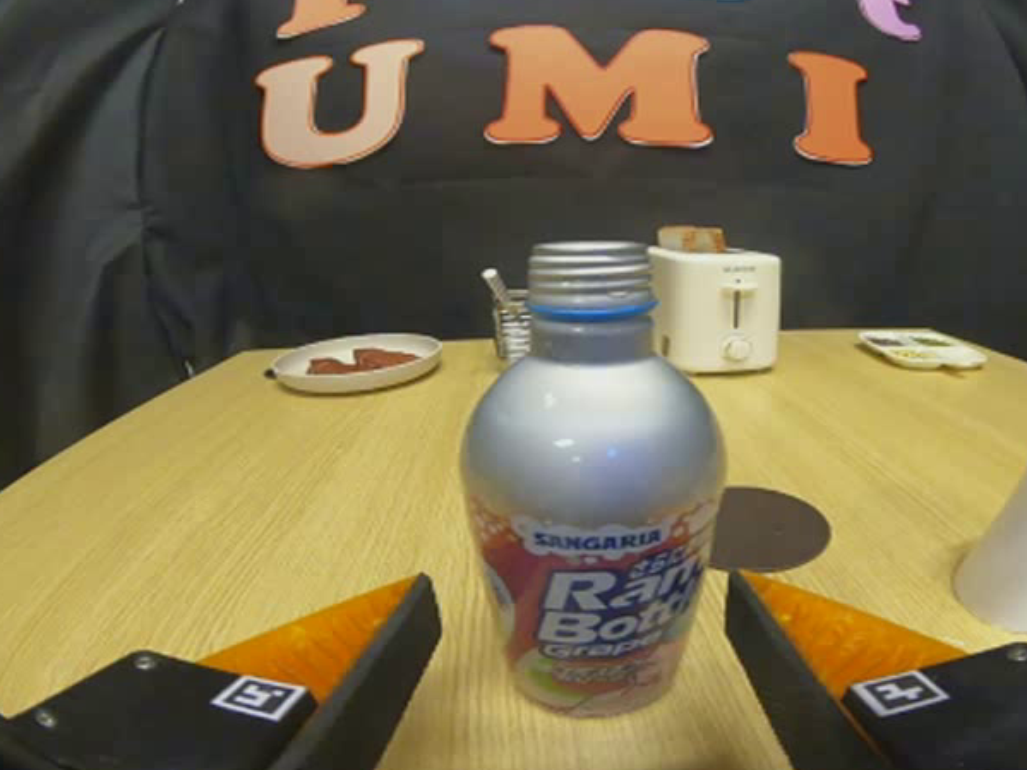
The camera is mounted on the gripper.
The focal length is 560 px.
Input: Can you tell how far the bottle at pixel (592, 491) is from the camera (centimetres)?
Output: The depth is 11.0 cm.
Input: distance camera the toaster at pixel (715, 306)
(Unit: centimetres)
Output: Somewhere near 51.9 cm.
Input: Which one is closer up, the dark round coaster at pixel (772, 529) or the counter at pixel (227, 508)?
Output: The dark round coaster is the nearer one.
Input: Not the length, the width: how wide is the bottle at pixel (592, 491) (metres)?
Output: It's about 0.057 m across.
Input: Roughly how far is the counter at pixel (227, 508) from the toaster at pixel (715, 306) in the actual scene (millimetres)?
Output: The distance is about 452 mm.
